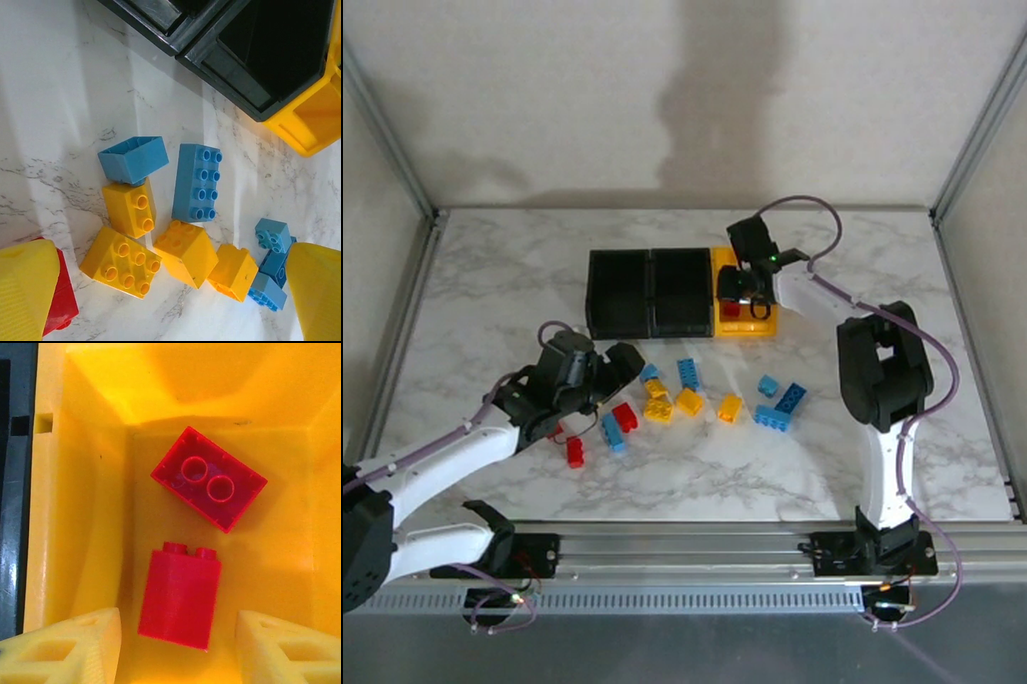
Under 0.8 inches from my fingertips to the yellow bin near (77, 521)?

No

